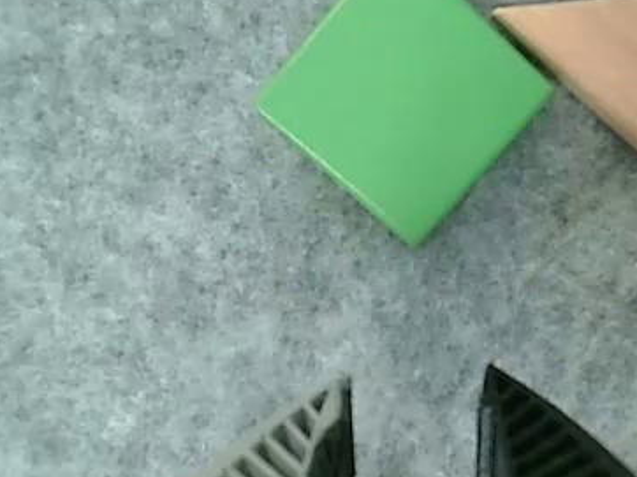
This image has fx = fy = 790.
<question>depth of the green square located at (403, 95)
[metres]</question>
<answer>Looks like 0.127m.</answer>
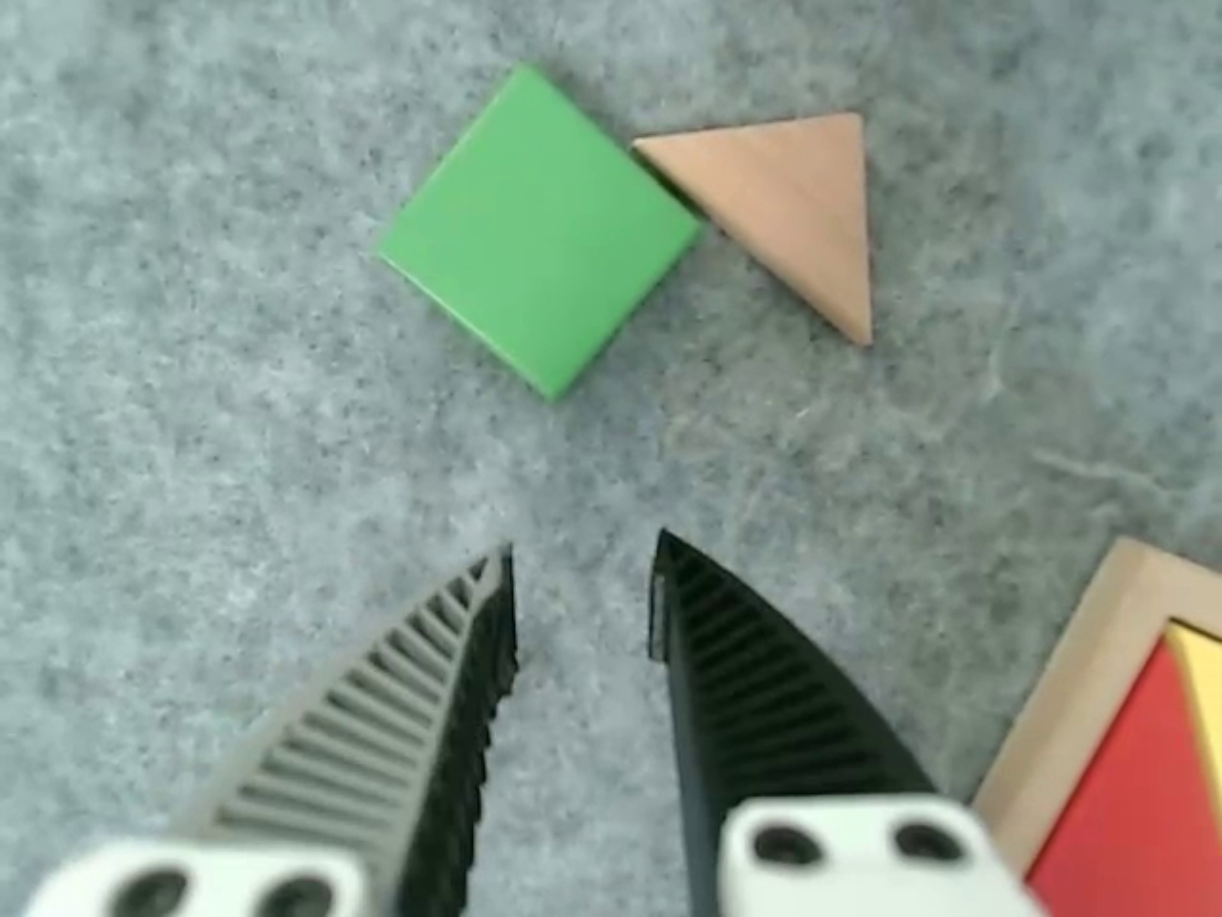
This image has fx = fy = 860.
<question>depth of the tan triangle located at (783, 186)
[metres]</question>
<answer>Looks like 0.130m.</answer>
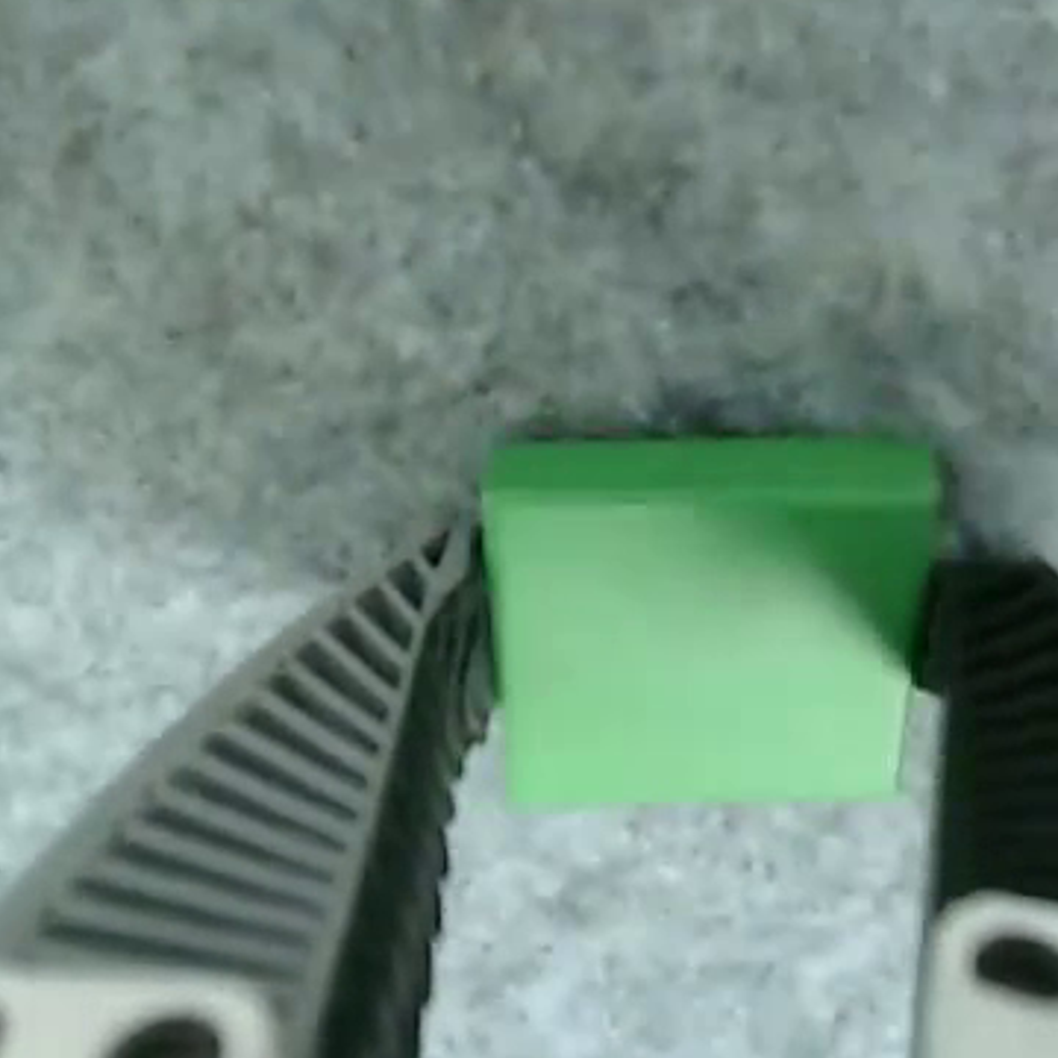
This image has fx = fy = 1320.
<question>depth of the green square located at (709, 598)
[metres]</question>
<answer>Looks like 0.112m.</answer>
